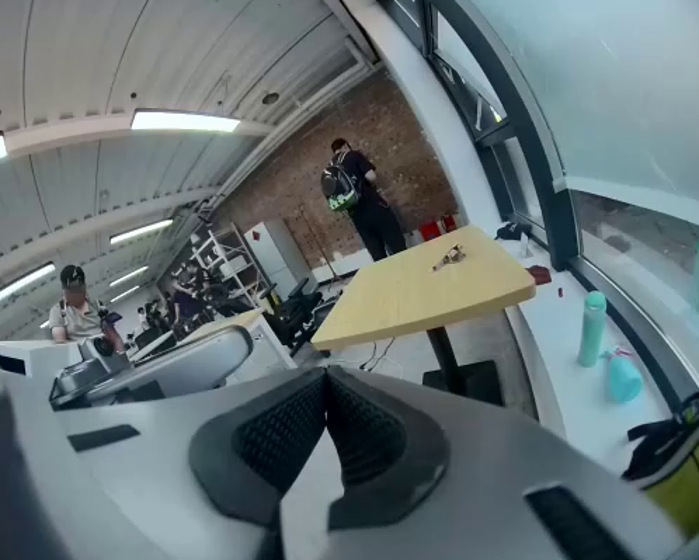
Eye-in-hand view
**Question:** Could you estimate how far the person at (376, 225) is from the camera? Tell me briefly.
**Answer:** 214 cm or so.

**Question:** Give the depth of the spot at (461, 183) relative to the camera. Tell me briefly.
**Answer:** Its depth is about 161 cm.

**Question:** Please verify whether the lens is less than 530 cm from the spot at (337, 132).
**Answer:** yes

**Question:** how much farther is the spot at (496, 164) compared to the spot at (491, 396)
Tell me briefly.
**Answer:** 58 cm.

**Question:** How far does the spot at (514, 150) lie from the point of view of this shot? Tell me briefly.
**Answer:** 123 cm from the camera.

